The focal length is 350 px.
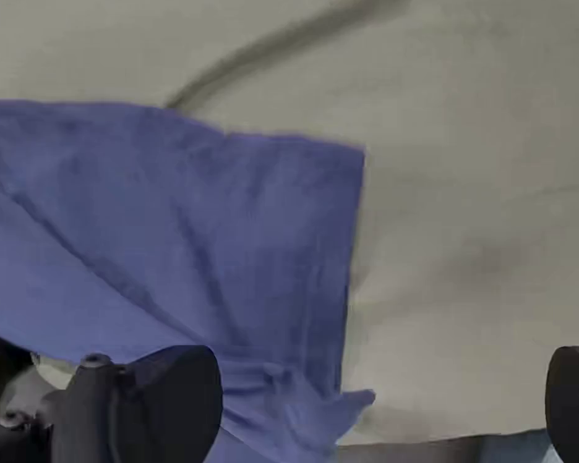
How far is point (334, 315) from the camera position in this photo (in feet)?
0.66

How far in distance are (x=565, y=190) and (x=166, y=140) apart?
0.29 m

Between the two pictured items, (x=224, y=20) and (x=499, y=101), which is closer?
(x=499, y=101)

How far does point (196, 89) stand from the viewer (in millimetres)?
249

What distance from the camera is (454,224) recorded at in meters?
0.19

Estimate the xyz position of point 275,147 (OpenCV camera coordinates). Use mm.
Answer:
(-10, -54, 227)

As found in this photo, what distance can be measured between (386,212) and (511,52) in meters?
0.20

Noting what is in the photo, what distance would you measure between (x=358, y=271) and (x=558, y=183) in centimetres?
15.5

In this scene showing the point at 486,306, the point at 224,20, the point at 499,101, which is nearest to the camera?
the point at 486,306

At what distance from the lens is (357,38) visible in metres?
0.25

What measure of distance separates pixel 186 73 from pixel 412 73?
17.8 centimetres

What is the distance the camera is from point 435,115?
0.723ft

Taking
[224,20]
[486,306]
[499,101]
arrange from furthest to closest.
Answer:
[224,20] > [499,101] > [486,306]

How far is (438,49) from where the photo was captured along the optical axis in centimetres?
24.3

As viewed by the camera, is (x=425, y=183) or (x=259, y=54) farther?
(x=259, y=54)

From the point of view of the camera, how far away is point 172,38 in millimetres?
276

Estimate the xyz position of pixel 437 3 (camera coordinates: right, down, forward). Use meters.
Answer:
(0.133, -0.220, 0.267)

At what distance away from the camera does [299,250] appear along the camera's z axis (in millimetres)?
214

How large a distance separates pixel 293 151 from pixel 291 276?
0.08m

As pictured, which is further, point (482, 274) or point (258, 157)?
point (258, 157)

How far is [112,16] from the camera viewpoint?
307 millimetres

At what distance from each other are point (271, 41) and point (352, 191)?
0.15m

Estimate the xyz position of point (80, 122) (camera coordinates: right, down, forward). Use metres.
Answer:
(-0.175, -0.080, 0.251)
